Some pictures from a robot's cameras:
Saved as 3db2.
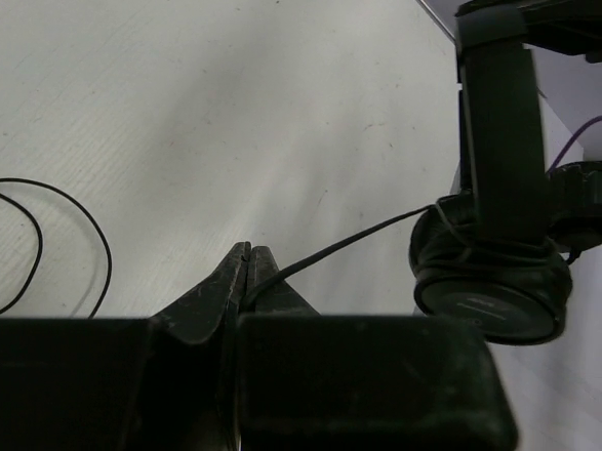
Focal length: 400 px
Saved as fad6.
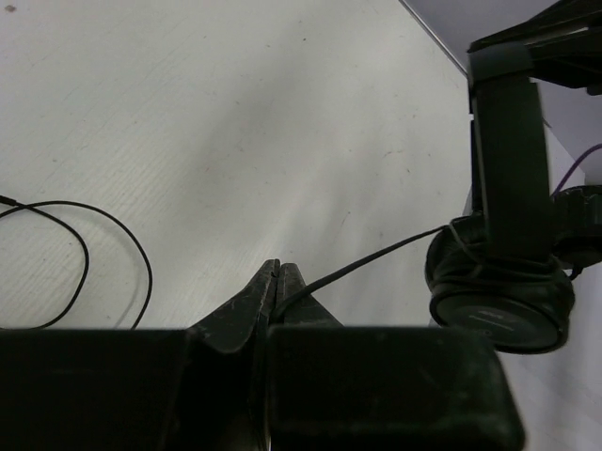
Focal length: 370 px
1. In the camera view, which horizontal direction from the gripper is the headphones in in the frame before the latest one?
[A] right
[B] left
[A]
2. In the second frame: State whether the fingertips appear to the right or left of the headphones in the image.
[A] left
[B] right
[A]
